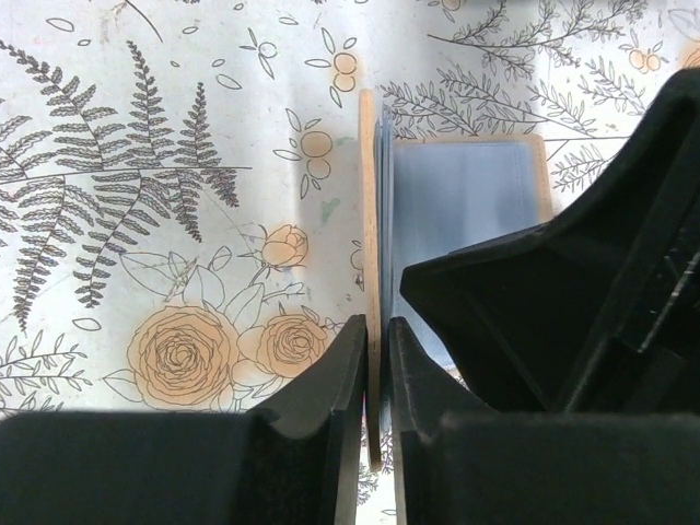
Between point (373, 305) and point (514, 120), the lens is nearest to point (373, 305).
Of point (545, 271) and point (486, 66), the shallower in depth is point (545, 271).
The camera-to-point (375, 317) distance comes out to 0.13 m.
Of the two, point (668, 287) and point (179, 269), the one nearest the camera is point (668, 287).
